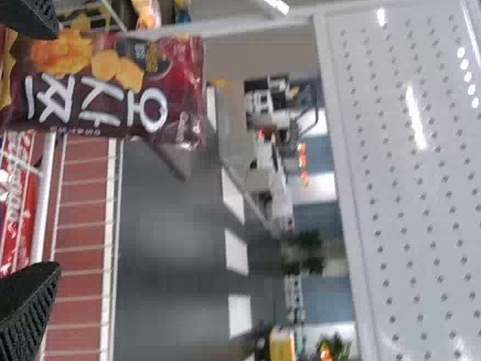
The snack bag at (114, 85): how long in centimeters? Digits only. 22.5
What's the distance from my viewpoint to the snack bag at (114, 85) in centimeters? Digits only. 48.3
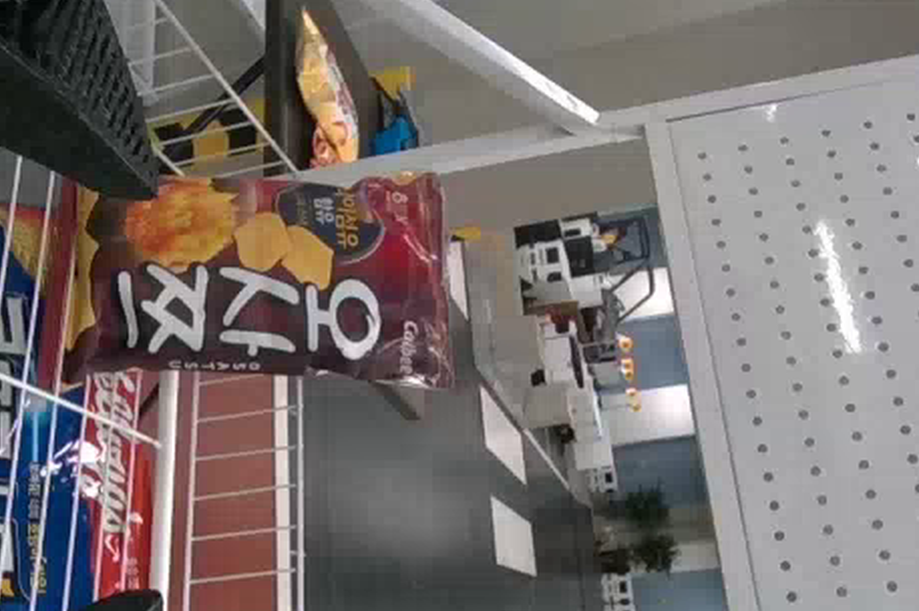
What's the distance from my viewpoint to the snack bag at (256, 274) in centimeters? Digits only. 47.2
